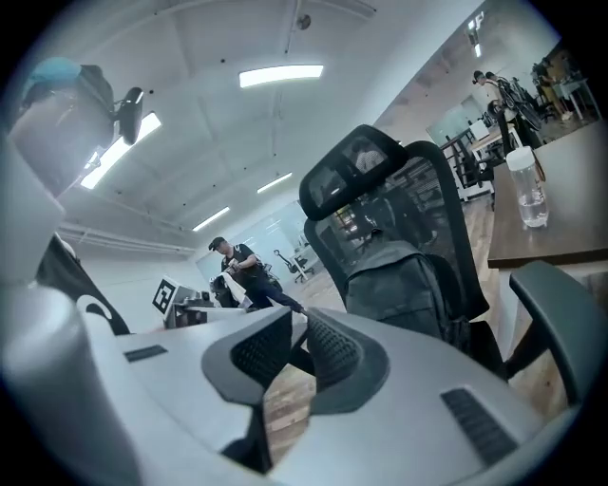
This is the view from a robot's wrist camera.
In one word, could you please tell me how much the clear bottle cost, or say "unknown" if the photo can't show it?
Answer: Unknown
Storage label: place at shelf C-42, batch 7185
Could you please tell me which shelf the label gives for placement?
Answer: Shelf C-42
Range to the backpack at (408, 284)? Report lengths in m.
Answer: 0.24 m
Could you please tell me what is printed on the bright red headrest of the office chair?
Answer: The headrest is black, not red.
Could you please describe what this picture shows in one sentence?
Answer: A tilted fisheye view from a gripper shows an office-like room with a dark bag on a black mesh chair, a desk with a bottle on it, and several people around the room.
